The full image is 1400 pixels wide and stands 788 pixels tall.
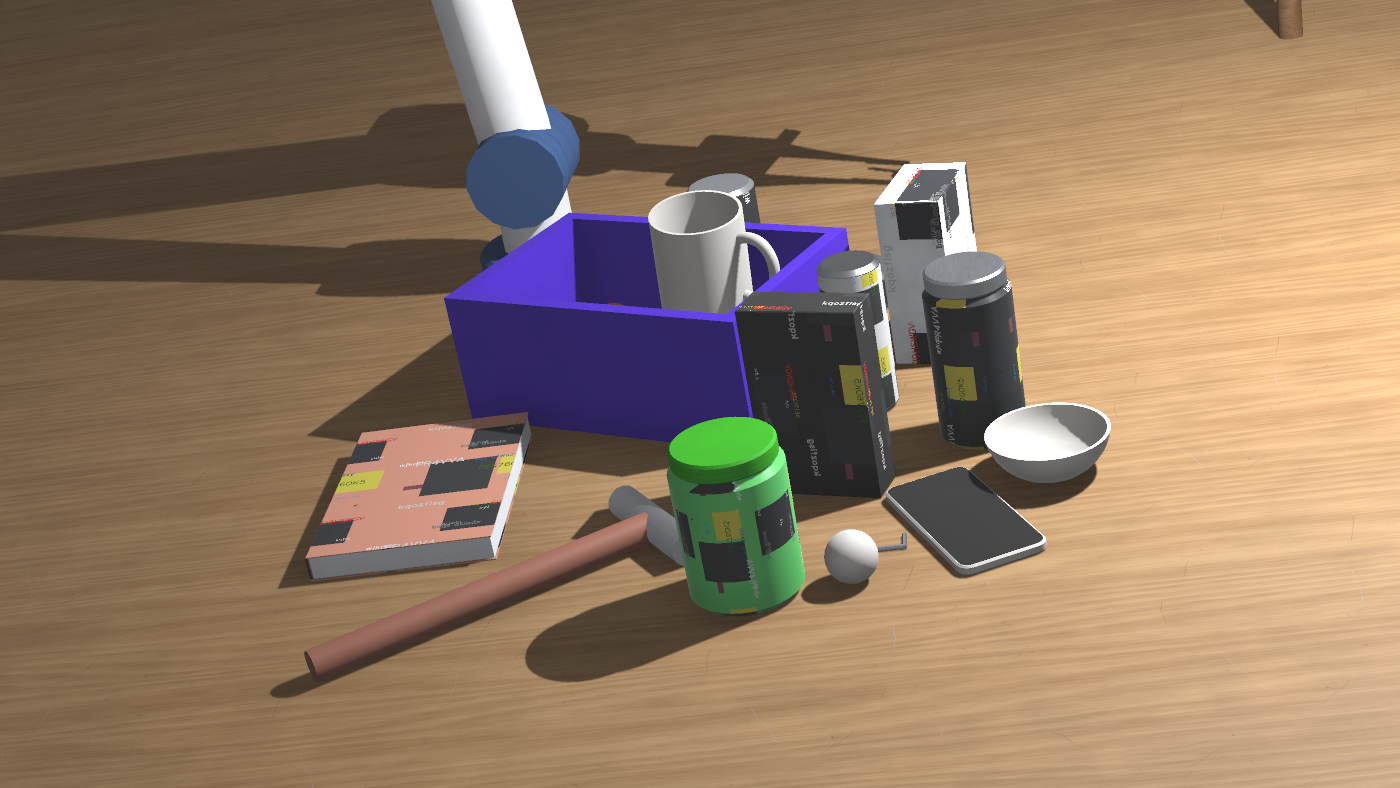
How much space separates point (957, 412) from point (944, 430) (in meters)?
0.028

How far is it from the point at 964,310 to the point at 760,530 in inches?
10.74

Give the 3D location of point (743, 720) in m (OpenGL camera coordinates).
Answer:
(0.029, -0.219, -1.472)

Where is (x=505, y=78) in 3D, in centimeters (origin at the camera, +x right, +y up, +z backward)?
(-19.2, 31.2, -216.8)

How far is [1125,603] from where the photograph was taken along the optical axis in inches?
59.99

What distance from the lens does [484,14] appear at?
7.024 ft

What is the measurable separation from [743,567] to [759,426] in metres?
0.103

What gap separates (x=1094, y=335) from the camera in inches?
75.86

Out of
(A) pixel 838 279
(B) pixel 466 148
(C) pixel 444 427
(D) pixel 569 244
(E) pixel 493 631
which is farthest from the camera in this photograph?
(B) pixel 466 148

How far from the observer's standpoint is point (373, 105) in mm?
2973

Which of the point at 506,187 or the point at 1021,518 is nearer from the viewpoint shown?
the point at 1021,518

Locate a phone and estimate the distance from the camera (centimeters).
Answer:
(965, 520), 165.0 centimeters

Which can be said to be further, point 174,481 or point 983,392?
point 174,481

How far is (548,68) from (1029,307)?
1170mm

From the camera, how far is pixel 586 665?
1.570 meters

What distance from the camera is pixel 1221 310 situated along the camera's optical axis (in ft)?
6.330

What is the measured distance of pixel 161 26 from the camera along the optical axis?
11.847 ft

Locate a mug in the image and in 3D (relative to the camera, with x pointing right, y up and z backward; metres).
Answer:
(704, 252), at (0.004, 0.121, -1.873)

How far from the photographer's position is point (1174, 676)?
1434 mm
